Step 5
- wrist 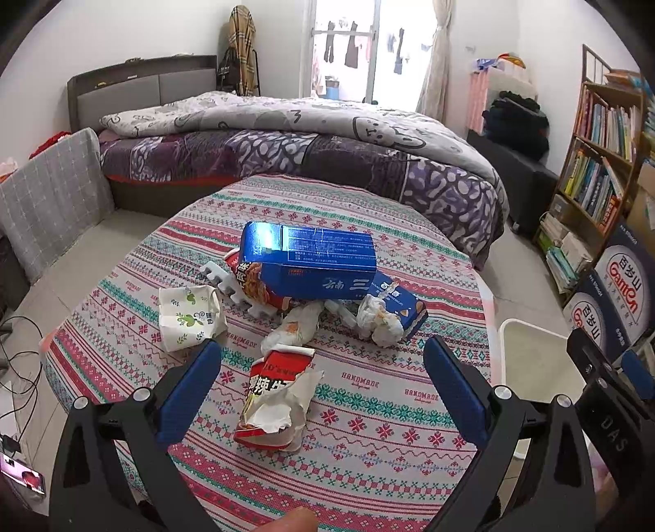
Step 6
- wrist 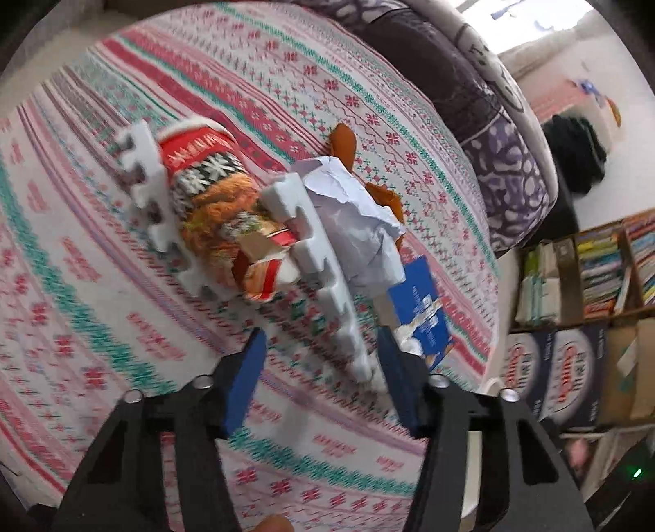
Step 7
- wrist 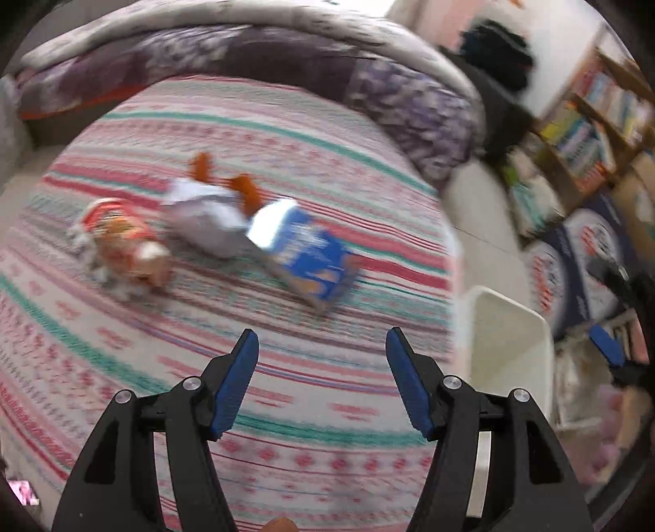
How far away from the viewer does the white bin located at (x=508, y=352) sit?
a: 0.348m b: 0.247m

a

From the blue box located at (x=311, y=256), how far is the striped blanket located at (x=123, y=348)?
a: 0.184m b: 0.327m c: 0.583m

a

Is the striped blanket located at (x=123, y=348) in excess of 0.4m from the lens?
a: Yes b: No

b

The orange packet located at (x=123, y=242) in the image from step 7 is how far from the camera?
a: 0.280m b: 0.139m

b

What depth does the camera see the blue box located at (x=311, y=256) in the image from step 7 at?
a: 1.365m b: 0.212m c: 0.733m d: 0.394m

b

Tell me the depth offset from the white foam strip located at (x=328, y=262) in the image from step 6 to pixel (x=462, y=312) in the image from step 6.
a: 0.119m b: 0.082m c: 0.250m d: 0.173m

a

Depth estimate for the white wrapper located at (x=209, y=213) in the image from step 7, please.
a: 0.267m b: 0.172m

b

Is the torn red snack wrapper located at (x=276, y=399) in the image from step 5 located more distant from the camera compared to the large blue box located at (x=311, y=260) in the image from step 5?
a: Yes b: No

b

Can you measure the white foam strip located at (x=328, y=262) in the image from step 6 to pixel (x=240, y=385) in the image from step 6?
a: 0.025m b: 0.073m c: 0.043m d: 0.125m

b

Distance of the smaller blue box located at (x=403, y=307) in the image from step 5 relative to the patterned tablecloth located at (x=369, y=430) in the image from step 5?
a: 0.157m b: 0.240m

a

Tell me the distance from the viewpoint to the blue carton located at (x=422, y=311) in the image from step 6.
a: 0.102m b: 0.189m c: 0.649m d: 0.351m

b

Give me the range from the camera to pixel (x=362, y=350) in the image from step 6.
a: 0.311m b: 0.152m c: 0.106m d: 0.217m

b

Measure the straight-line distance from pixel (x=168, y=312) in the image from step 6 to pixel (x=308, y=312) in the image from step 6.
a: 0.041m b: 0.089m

b

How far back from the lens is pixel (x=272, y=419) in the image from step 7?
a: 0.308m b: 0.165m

b

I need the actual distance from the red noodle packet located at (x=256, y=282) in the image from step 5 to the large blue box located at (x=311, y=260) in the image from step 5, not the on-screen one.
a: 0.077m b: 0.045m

a

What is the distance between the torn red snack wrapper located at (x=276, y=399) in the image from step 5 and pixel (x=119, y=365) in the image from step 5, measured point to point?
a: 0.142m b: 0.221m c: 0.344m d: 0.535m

b

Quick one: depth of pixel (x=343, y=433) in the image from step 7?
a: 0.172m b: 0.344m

a

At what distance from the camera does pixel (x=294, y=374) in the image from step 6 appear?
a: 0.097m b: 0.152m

b

